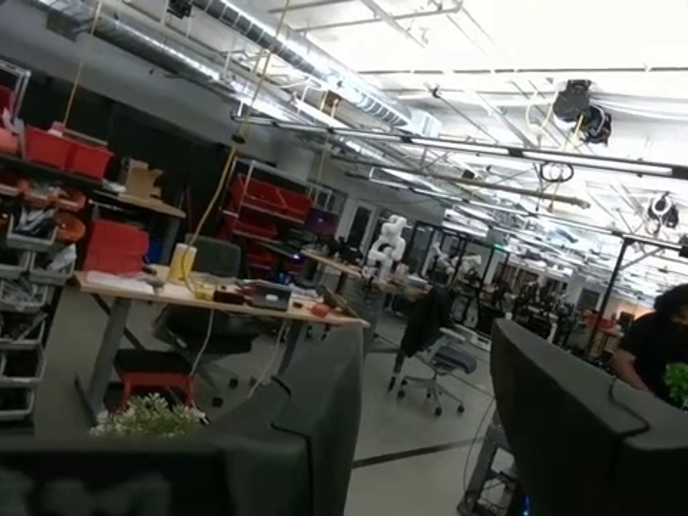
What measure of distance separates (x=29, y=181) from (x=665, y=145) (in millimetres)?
4872

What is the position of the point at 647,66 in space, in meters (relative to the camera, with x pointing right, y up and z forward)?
(2.371, 1.499, 3.414)

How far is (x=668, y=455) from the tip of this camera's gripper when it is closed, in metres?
0.06

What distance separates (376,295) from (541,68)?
253.8 cm

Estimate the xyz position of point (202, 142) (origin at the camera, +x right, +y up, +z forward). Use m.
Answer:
(-1.551, 1.280, 5.266)

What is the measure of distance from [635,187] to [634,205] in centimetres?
20.7

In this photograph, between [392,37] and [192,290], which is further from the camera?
[392,37]

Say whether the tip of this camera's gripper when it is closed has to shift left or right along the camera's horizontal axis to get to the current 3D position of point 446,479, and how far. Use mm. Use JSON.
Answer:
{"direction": "right", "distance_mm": 653}

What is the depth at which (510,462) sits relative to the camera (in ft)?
8.96

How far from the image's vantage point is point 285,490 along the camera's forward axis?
49 millimetres

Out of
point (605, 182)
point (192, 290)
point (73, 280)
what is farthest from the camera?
point (605, 182)

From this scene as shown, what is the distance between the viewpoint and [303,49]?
4.67 m

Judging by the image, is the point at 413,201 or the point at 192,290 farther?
the point at 413,201

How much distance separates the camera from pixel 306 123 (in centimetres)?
558.9

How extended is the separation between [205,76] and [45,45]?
1.46 metres

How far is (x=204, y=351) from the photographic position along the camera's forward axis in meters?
2.93

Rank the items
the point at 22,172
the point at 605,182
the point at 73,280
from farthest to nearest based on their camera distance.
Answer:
the point at 605,182, the point at 73,280, the point at 22,172

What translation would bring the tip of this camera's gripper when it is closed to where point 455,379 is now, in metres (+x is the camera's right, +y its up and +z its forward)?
(1.241, -1.347, 5.015)

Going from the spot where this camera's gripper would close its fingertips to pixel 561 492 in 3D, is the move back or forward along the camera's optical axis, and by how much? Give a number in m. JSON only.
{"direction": "back", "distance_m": 0.038}

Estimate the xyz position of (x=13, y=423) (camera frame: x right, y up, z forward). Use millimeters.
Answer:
(-1392, -701, 2052)

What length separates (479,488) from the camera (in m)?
2.67

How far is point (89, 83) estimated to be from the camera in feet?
15.85

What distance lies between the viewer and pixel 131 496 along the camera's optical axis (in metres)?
0.04

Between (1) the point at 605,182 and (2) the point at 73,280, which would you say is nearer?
(2) the point at 73,280

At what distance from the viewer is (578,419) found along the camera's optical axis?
0.212 ft

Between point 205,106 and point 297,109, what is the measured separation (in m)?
1.03

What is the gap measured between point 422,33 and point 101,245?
323.0 centimetres
